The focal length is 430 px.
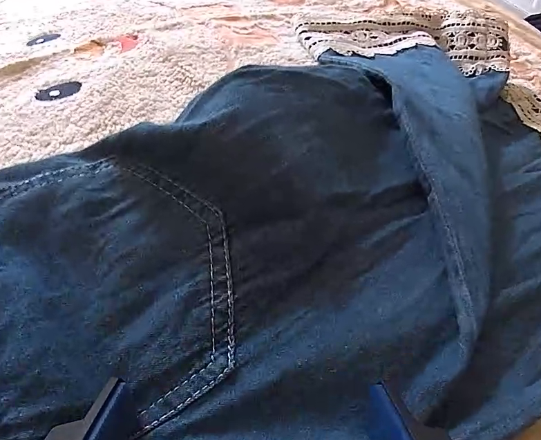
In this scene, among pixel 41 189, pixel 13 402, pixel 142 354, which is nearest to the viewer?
pixel 13 402

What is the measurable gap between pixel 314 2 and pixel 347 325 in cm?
38.9

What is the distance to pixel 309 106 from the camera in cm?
17.2

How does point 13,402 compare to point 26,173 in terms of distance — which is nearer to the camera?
point 13,402

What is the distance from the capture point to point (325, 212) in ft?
0.501

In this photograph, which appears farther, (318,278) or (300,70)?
(300,70)

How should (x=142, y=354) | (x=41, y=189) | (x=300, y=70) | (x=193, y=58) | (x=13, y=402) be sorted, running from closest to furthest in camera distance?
(x=13, y=402), (x=142, y=354), (x=41, y=189), (x=300, y=70), (x=193, y=58)

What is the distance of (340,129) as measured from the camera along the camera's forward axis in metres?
0.176

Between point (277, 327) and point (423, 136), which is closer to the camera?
point (277, 327)

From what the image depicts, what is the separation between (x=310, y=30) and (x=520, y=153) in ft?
0.604

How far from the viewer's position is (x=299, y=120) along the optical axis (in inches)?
6.51

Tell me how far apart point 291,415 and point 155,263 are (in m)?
0.061

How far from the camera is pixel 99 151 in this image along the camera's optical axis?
0.144 m

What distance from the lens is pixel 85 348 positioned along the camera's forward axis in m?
0.105

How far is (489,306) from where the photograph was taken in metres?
0.140

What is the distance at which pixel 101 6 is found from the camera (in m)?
0.357

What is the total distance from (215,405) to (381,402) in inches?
1.71

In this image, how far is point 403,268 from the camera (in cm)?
14.7

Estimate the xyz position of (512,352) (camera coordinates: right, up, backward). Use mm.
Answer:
(88, -44, -130)

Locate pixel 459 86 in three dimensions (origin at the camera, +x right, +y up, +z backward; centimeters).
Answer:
(12.1, 8.9, -24.7)

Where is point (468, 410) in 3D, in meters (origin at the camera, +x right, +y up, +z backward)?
(0.064, -0.057, -0.114)

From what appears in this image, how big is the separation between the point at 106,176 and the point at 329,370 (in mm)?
97

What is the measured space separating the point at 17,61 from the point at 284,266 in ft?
0.916
